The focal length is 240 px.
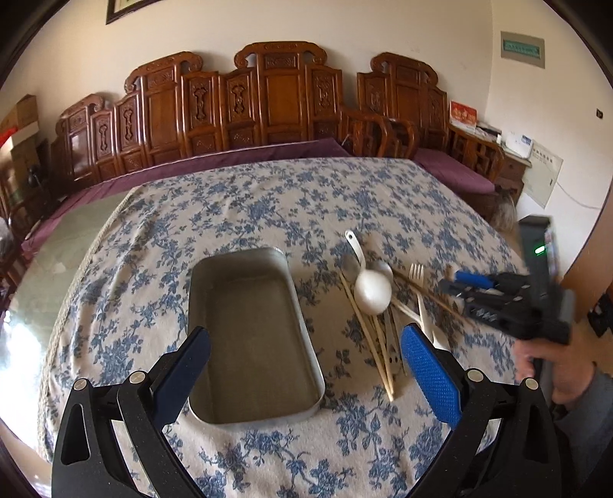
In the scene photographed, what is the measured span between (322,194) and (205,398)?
0.47 m

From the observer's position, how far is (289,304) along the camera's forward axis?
0.995 ft

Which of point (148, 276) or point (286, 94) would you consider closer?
point (148, 276)

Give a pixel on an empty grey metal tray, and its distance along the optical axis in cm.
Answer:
(253, 337), 26.8 cm

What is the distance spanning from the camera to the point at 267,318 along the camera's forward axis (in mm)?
289

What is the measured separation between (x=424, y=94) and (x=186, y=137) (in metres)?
1.54

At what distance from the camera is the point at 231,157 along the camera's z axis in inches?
41.49

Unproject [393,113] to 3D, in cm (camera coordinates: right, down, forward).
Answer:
(55.2, -93.3, 120.2)

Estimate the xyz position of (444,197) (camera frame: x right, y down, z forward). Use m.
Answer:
(0.386, -0.178, 0.559)

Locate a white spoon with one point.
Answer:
(372,291)

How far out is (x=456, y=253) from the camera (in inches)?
15.25

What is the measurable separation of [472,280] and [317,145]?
111.6 centimetres

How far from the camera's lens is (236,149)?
1.16 m

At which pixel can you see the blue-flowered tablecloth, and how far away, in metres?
(268,207), 0.482 metres

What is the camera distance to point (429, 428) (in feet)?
0.59

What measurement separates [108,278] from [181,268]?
167mm

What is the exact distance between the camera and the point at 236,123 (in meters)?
1.11

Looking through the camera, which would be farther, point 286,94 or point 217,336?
point 286,94

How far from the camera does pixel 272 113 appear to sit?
1.12 metres

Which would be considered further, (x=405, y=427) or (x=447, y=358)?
(x=405, y=427)
